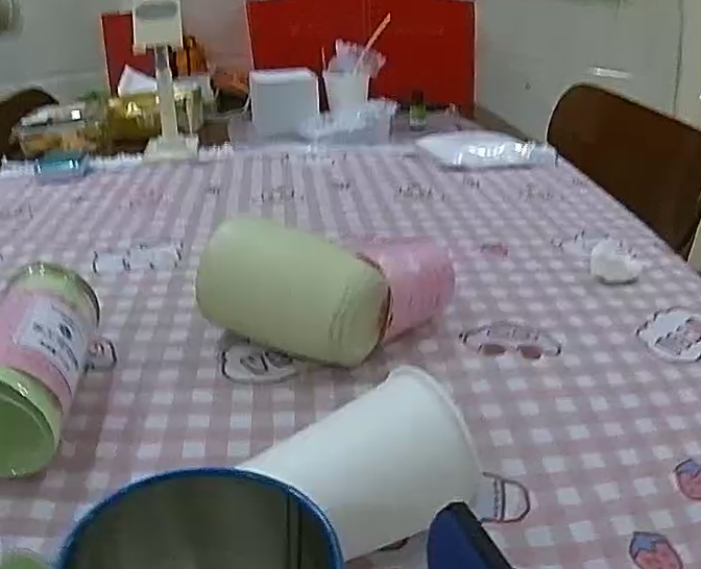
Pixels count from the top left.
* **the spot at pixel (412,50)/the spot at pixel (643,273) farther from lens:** the spot at pixel (412,50)
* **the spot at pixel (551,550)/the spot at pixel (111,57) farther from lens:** the spot at pixel (111,57)
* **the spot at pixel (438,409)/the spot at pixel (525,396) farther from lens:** the spot at pixel (525,396)
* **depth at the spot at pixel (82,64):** 126.2 centimeters
